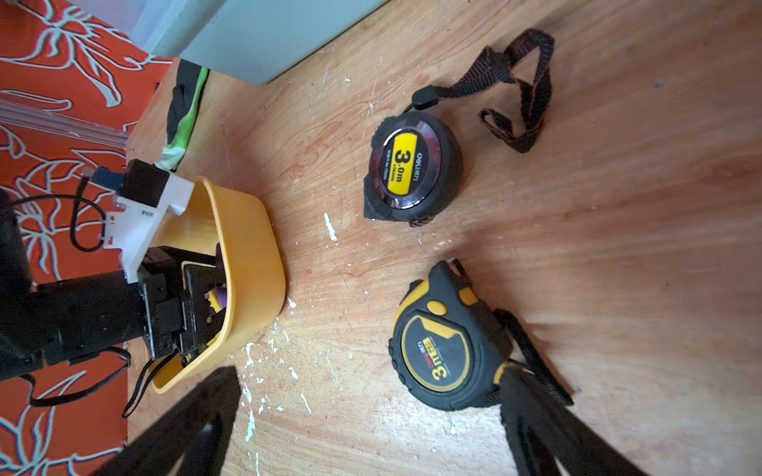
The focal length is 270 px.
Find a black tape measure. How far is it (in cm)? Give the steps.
Position in the image: (451, 346)
Edge pixels: (419, 399), (518, 322)
Apparent span = √((518 − 419)² + (399 − 322)²) = 125 px
Actual span ≈ 6.8 cm
Distance from the camera = focal length × actual span ÷ apparent span = 270 × 6.8 ÷ 125 = 14.7 cm
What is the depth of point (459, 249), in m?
0.173
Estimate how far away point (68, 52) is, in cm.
52.6
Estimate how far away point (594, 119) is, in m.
0.136
